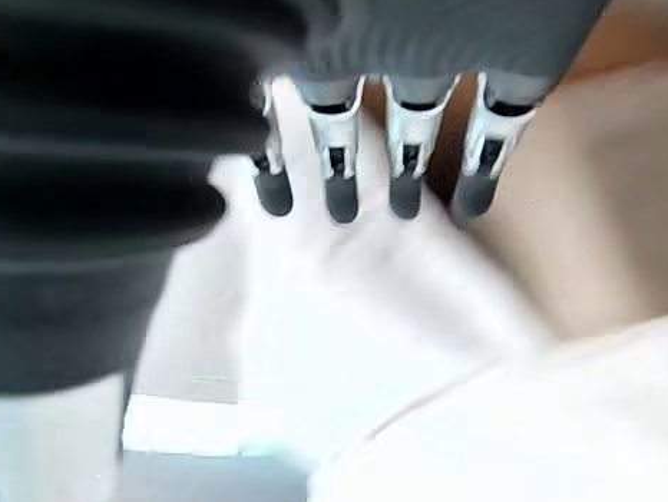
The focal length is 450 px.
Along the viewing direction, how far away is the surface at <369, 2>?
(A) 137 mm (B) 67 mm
B

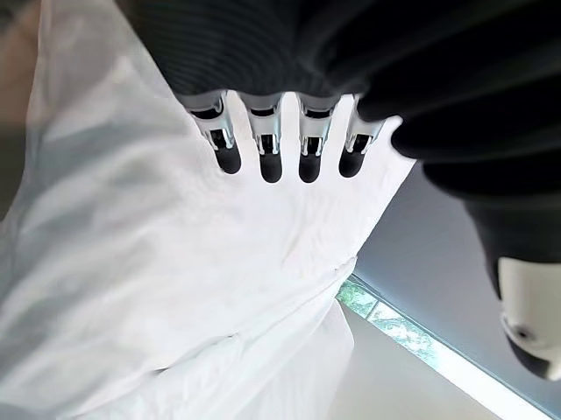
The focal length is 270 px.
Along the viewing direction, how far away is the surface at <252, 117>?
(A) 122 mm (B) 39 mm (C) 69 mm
A

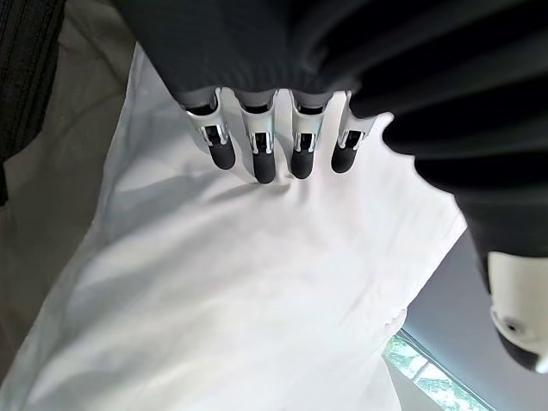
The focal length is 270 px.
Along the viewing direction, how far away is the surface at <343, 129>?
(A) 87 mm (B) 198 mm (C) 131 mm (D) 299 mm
C

